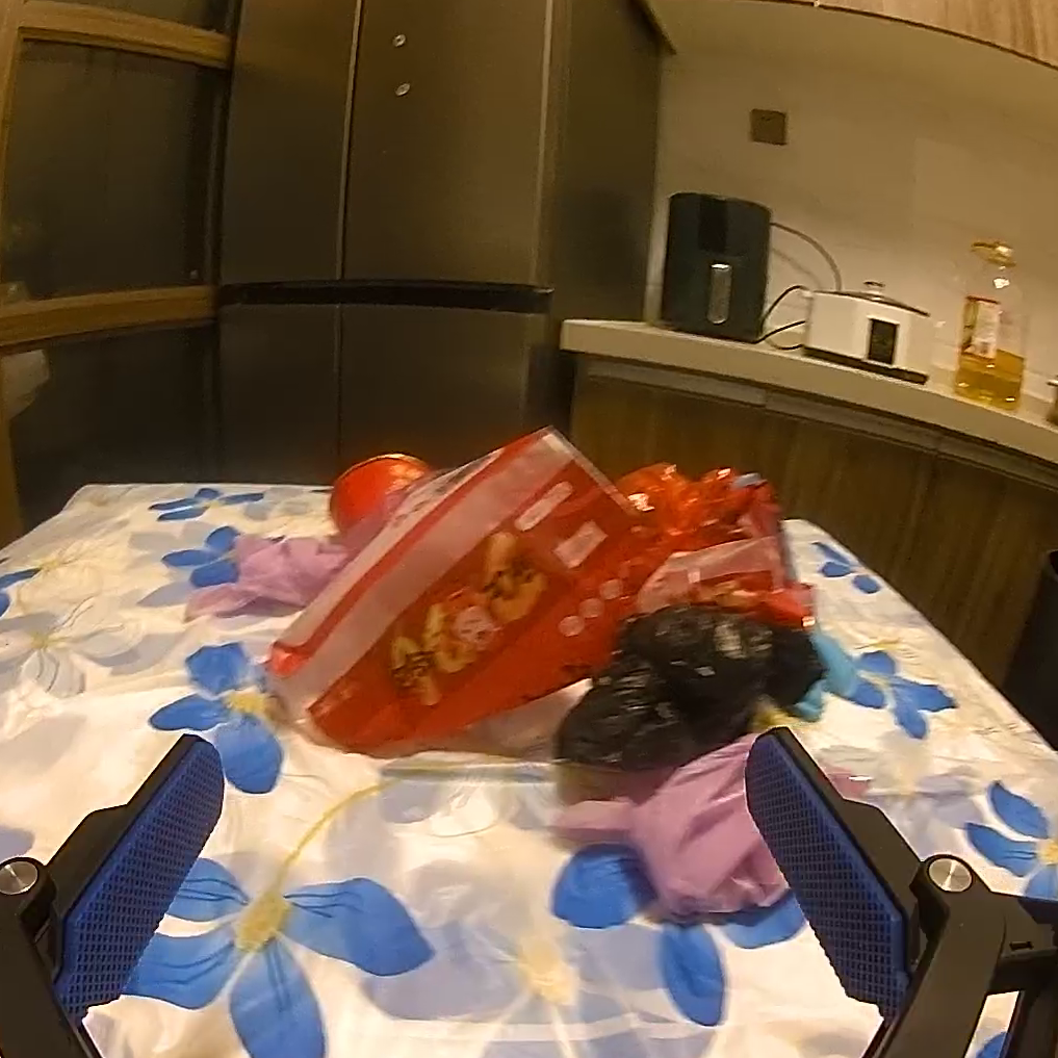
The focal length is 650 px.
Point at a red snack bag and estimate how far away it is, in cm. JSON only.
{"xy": [493, 591], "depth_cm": 24.4}
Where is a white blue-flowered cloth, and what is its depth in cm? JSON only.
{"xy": [394, 1009], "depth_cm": 15.0}
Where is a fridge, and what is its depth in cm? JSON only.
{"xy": [441, 121], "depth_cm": 82.4}
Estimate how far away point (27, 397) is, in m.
0.922
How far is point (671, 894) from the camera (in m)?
0.188
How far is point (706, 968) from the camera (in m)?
0.174
